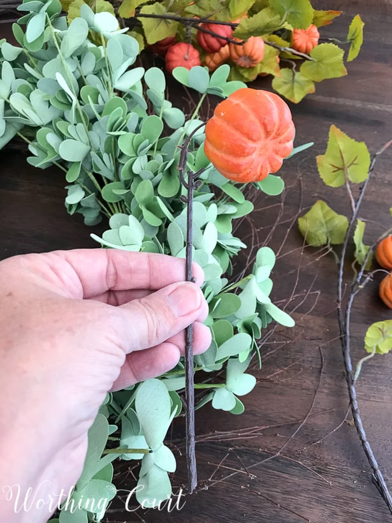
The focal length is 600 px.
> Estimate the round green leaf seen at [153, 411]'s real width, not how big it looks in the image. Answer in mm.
I'd say 18 millimeters.
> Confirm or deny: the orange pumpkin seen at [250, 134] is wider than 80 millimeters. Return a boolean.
False
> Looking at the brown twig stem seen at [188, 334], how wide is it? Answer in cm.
Close to 0.4 centimeters.
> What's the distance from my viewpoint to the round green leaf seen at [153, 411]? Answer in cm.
The depth is 31.2 centimeters.
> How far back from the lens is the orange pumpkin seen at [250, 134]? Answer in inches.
11.8 inches.
